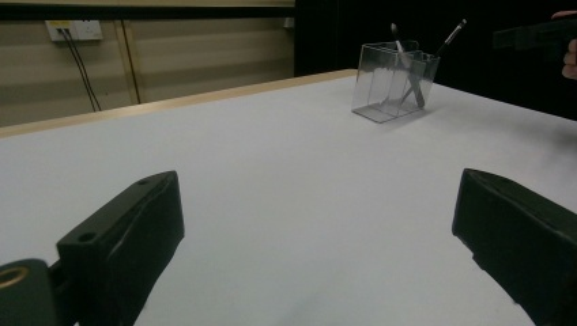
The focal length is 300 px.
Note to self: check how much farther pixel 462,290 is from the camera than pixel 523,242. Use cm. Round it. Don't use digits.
thirteen centimetres
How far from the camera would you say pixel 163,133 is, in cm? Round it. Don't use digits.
thirty-six centimetres
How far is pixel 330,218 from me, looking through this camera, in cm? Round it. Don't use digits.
twenty-five centimetres
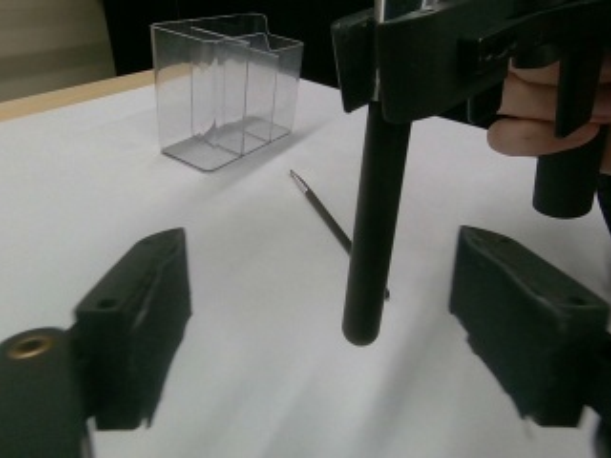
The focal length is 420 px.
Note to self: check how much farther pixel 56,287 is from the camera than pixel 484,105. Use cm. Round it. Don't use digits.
five centimetres
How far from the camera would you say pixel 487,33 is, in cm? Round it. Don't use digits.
ten centimetres
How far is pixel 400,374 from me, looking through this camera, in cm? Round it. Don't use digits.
twenty centimetres
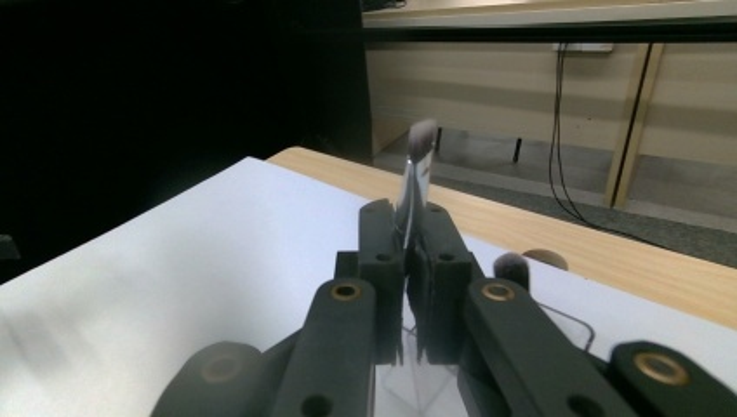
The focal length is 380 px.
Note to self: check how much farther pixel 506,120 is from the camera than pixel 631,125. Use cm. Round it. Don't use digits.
twenty-five centimetres
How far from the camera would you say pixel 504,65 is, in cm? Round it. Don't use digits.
one hundred thirty-eight centimetres
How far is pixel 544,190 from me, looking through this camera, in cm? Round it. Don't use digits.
one hundred fifty-nine centimetres
